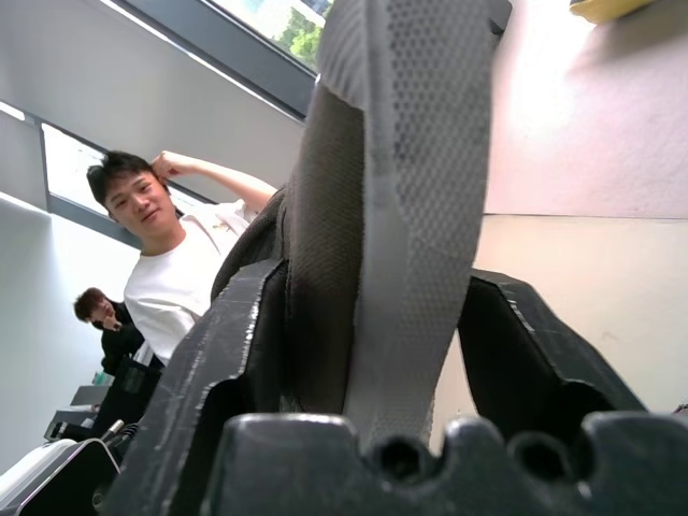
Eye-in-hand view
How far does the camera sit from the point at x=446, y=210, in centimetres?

about 6.2 centimetres

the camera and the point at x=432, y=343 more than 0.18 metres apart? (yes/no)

no

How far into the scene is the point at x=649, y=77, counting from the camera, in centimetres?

about 29.8 centimetres

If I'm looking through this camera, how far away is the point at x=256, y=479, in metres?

about 0.053 metres

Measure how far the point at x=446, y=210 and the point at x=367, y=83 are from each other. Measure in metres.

about 0.023 metres

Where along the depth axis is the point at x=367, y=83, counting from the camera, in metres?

about 0.064 metres

